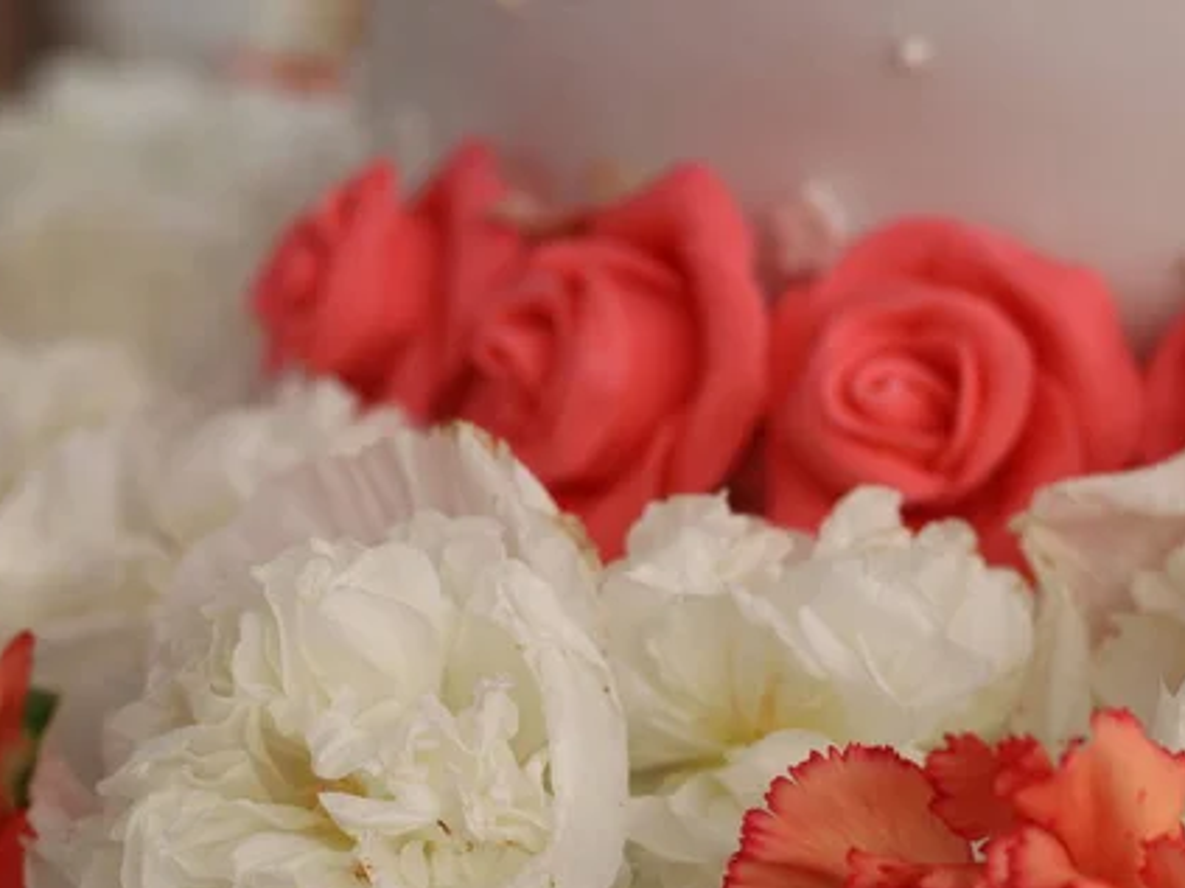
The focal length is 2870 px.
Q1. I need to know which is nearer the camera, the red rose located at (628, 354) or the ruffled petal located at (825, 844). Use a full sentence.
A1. Weighing the red rose located at (628, 354) against the ruffled petal located at (825, 844) for camera distance, the nearer is the ruffled petal.

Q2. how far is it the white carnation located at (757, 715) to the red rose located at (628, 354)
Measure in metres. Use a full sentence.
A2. The actual distance between the white carnation located at (757, 715) and the red rose located at (628, 354) is close to 0.074 meters.

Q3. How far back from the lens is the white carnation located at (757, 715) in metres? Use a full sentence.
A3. The camera is separated from the white carnation located at (757, 715) by 0.313 meters.

